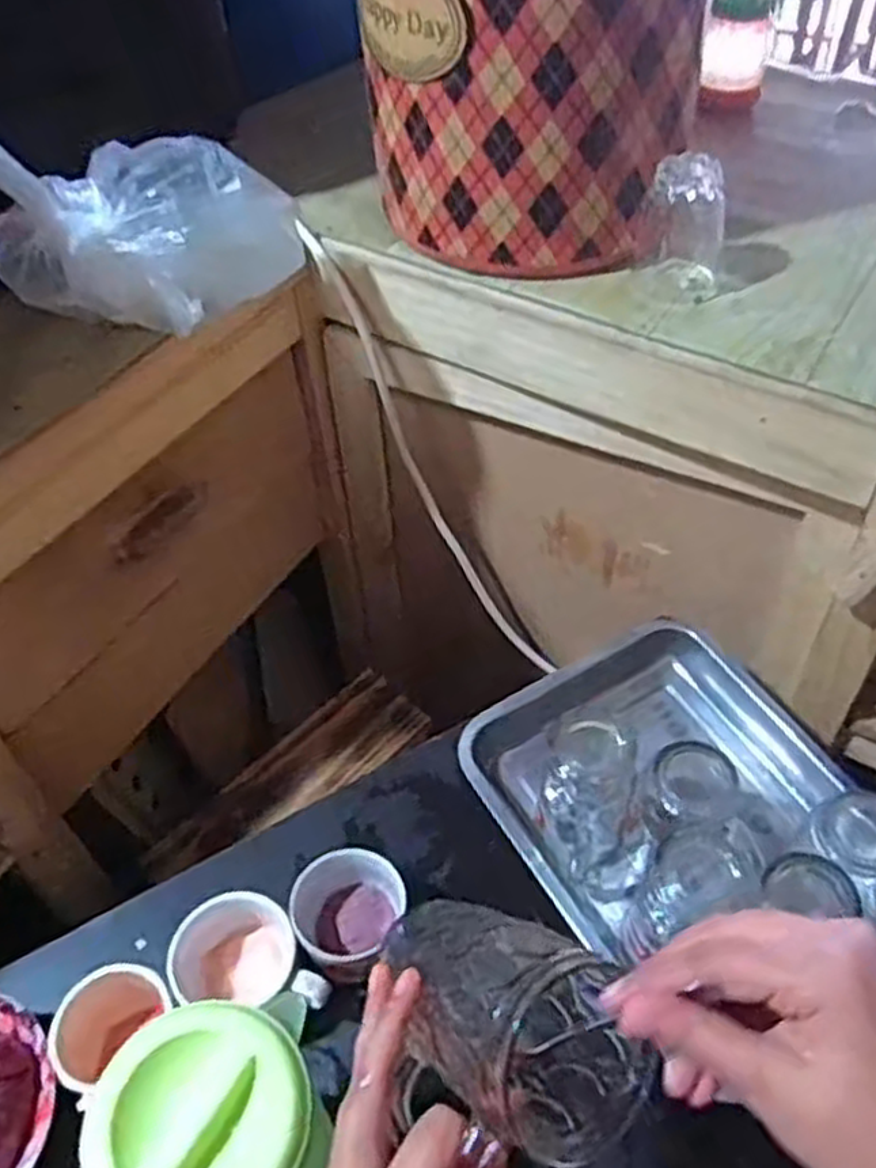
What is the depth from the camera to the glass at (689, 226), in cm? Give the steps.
Edges: (686, 151), (694, 300)
Physical span parallel to the image plane ≈ 11.8 cm
Span in the image = √((694 - 686)² + (300 - 151)²) = 149 px
Focal length ≈ 930 px
Depth = focal length × physical span / span in the image = 930 × 11.8 / 149 = 73.7 cm
